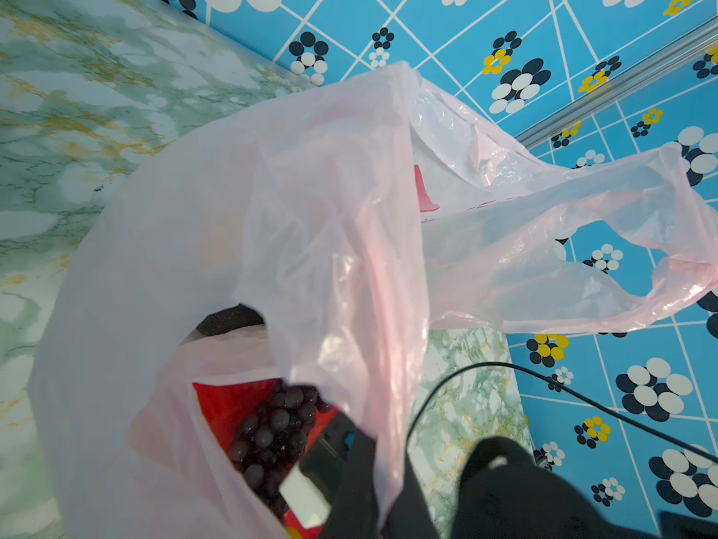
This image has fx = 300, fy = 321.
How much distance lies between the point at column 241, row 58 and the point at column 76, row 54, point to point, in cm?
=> They're about 20.0 cm apart.
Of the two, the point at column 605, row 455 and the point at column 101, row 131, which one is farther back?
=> The point at column 605, row 455 is further away.
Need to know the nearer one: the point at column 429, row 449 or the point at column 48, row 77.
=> The nearer one is the point at column 48, row 77.
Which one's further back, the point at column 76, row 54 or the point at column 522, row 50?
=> That would be the point at column 522, row 50.
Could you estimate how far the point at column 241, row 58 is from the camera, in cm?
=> 45.2 cm, roughly.
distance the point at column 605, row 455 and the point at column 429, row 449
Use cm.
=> Roughly 45.5 cm.
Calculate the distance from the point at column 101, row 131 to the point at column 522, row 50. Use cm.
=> About 68.2 cm apart.
